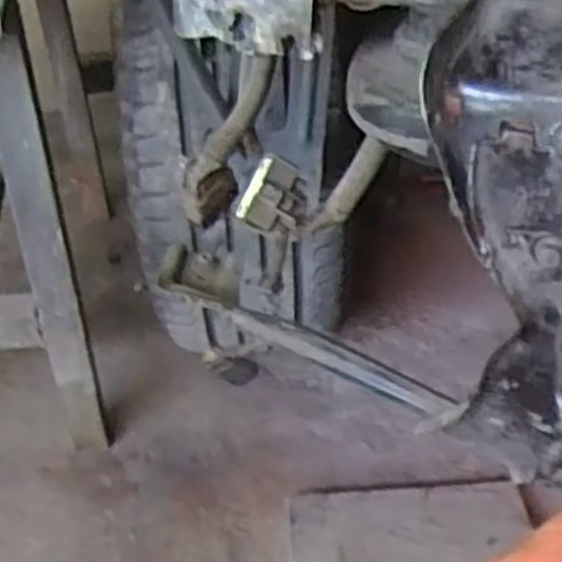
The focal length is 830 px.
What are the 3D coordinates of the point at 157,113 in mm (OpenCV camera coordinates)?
(-136, -182, 898)

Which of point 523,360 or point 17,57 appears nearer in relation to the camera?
point 523,360

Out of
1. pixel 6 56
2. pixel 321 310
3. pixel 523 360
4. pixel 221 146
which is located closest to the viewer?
pixel 523 360

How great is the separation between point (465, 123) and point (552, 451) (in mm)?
169

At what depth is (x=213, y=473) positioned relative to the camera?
1.109 metres

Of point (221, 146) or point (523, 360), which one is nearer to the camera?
point (523, 360)

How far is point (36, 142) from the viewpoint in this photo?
0.872 meters

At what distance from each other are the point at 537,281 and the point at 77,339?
2.527ft

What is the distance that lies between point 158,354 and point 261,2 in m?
0.953

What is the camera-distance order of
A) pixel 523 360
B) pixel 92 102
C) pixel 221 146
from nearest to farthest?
pixel 523 360, pixel 221 146, pixel 92 102

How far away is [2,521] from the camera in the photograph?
1006mm

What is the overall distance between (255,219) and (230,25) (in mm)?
162

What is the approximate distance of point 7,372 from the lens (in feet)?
3.969

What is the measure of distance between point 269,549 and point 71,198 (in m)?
0.870

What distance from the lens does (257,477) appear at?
1.111 metres

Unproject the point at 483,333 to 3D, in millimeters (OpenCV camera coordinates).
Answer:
(317, 83, 1330)

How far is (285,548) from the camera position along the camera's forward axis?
1.004 m

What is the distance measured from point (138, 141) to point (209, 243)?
13.8 cm

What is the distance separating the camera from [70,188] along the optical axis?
161.3 centimetres

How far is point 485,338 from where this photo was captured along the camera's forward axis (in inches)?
52.49

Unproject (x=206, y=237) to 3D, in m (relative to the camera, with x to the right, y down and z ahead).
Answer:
(-0.085, -0.049, 0.937)

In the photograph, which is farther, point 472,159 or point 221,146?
point 221,146

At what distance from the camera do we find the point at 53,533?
999 mm
